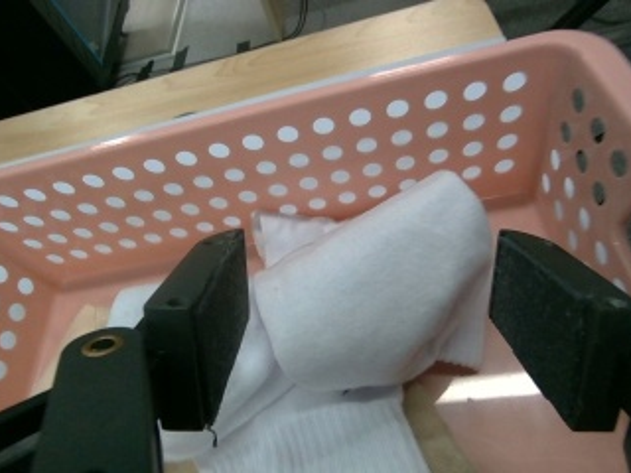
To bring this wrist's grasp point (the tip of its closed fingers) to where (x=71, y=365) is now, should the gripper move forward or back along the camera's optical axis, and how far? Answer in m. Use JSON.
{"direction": "back", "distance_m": 0.049}

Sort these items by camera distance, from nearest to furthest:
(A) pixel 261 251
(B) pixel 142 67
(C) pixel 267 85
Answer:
1. (A) pixel 261 251
2. (C) pixel 267 85
3. (B) pixel 142 67

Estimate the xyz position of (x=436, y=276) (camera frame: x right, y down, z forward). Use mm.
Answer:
(39, 13, 135)

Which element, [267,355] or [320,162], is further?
[320,162]

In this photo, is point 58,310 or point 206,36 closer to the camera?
point 58,310

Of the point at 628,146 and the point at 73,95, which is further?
the point at 73,95

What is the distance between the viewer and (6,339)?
221mm

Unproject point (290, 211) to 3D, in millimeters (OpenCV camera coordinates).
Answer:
(-12, -12, 216)

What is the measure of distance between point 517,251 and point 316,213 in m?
0.139

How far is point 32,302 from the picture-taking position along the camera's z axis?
9.41 inches

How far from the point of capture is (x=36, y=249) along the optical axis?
233 mm

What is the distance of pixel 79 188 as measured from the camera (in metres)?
0.197

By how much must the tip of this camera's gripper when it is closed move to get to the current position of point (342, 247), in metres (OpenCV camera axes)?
(-0.005, -0.003, 0.030)

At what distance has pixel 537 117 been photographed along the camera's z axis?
0.557 feet

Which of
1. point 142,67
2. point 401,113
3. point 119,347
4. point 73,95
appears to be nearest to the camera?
point 119,347

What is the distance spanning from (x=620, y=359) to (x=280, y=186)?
15.5cm

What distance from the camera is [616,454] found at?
145 mm

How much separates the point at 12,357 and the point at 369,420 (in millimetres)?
188

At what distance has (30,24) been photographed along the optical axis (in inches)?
48.37

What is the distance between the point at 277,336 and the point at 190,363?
64 mm

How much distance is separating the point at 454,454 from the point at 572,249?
94mm

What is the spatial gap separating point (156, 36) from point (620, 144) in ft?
6.263

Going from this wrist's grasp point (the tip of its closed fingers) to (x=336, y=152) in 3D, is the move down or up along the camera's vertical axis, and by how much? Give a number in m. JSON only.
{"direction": "up", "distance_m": 0.043}

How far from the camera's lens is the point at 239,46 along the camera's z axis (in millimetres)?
1533

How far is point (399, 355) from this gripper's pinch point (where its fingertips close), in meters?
0.042

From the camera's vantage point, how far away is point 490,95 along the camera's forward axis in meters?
0.163

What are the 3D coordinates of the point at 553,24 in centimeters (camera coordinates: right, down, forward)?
(69.3, -61.9, 120.7)
